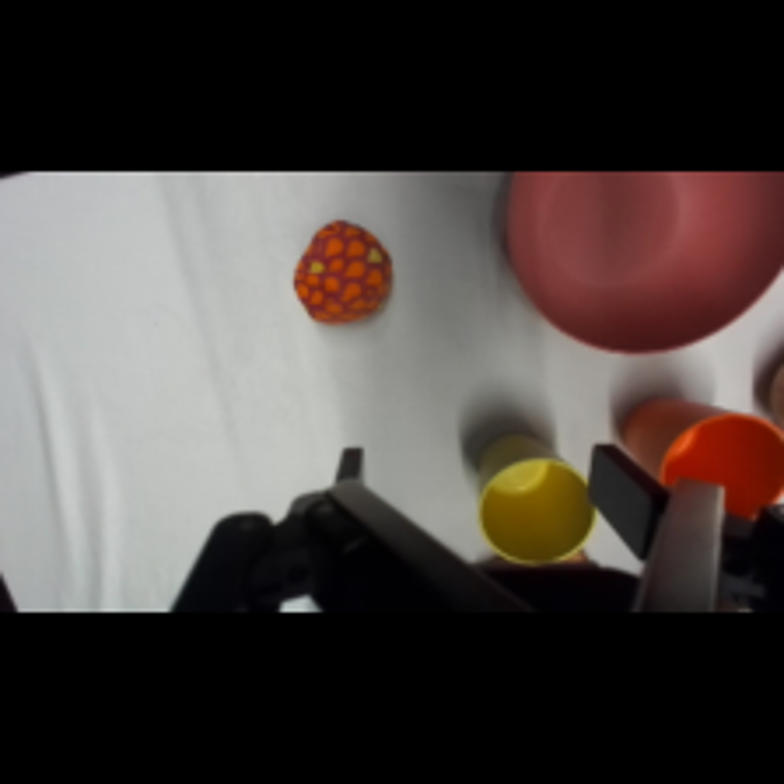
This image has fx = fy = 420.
- For this image, determine the depth of the orange cup at (726, 460). Tell me briefly.
- Somewhere near 31.3 centimeters.
- the red ball, width
Tell me briefly.
- Probably around 6.5 centimeters.
- camera to the red ball distance pls
Answer in a sentence.
- The red ball sits about 28.6 centimeters away.
- The yellow cup at (537, 502) is how far from the camera? Tell me briefly.
- Approximately 34.3 centimeters.
